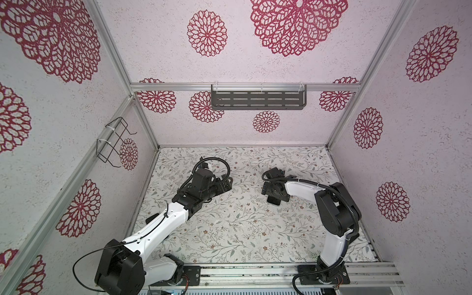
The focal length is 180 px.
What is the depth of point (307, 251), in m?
0.823
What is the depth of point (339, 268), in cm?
65.9
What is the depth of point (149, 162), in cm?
121.4
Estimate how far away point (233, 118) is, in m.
1.126
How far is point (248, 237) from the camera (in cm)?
86.0
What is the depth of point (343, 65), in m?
0.883
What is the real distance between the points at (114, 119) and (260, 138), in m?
0.833
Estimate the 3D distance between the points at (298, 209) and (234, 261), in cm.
41.2
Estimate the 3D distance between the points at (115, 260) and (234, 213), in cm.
56.7
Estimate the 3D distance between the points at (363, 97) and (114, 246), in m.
1.221
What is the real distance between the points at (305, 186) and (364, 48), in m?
0.721
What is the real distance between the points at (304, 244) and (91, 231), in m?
0.899
